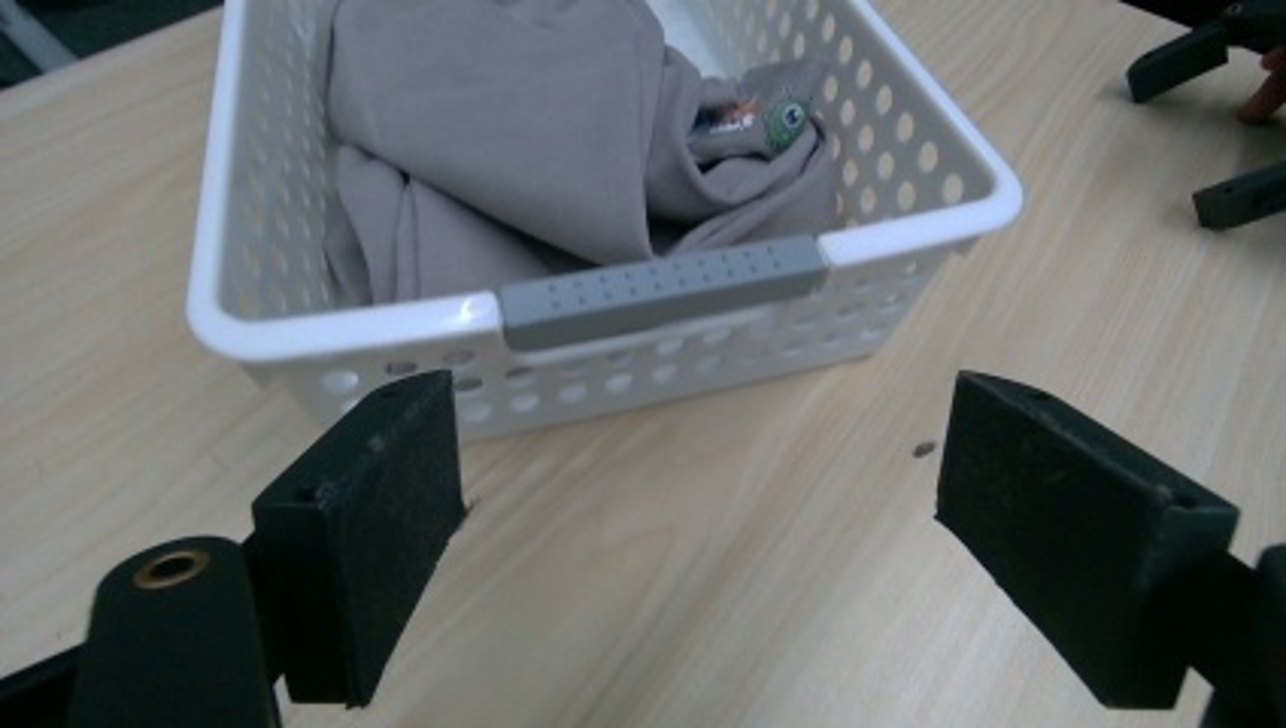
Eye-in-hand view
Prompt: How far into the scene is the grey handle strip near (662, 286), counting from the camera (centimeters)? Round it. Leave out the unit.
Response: 15

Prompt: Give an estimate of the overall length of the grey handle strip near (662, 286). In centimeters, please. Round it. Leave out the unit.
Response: 8

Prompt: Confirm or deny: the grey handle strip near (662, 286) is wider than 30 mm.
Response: No.

